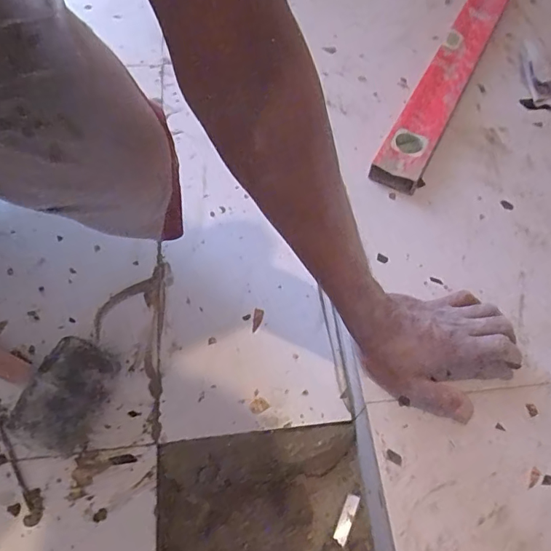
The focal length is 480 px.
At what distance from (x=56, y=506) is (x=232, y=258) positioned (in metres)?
0.316

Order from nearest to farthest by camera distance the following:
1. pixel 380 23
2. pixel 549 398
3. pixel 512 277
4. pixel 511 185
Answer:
1. pixel 549 398
2. pixel 512 277
3. pixel 511 185
4. pixel 380 23

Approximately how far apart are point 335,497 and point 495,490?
0.483 ft

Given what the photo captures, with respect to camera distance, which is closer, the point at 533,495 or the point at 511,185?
the point at 533,495

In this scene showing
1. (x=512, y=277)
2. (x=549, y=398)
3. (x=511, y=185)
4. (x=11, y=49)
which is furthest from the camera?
(x=511, y=185)

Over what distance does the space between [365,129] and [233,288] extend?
0.910 feet

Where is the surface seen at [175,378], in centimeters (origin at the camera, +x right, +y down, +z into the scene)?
(-10.7, 11.1, 52.1)

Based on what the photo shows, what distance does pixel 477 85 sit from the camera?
0.689 meters

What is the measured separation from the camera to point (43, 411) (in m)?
0.430

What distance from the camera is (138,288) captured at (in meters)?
0.576

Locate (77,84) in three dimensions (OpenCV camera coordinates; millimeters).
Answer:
(-162, -157, 396)

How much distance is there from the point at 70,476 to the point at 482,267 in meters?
0.476

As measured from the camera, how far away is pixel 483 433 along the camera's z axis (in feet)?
1.434

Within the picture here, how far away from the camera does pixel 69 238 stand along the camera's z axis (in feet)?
2.001

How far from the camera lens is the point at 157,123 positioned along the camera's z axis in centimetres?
43.3

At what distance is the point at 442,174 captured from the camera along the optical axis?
23.84 inches

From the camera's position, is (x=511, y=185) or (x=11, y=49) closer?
(x=11, y=49)

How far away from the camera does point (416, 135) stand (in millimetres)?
595

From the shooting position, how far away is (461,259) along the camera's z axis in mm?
536

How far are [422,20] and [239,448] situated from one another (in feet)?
2.315

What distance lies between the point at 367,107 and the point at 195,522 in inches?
21.79

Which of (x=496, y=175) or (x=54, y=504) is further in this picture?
(x=496, y=175)

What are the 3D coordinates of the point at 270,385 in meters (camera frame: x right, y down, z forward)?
(-0.005, 0.117, 0.512)
